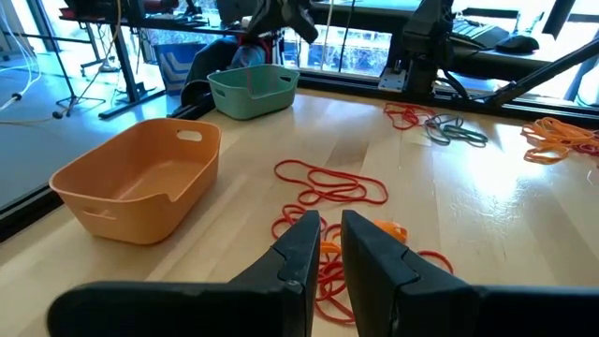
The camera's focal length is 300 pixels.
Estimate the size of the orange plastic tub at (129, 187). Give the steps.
Actual size ≈ 15.2 cm
Edge pixels: (80, 222), (219, 140)
Apparent size = √((219 − 80)² + (222 − 140)²) = 161 px
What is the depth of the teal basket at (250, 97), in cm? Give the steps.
Actual size ≈ 15.1 cm
Edge pixels: (213, 99), (297, 84)
Apparent size = √((297 − 213)² + (99 − 84)²) = 85 px
Depth = focal length × actual size / apparent size = 300 × 15.1 / 85 = 53.3 cm
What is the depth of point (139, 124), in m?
0.339
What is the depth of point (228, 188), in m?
0.348
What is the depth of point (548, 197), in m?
0.359
